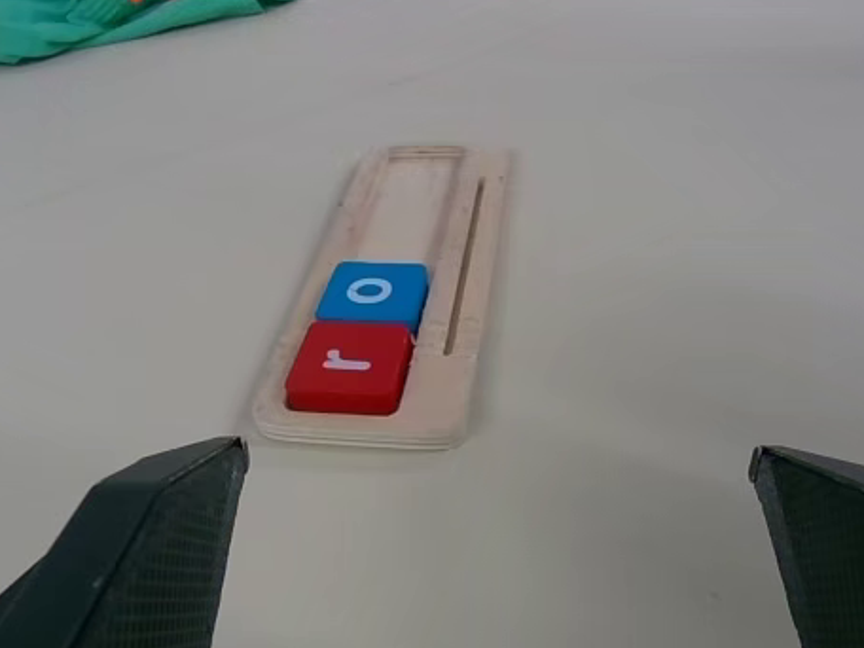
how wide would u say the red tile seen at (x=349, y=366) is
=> 0.034 metres
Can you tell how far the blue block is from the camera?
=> 0.249 metres
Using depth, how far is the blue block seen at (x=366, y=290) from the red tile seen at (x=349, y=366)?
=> 0.039 metres
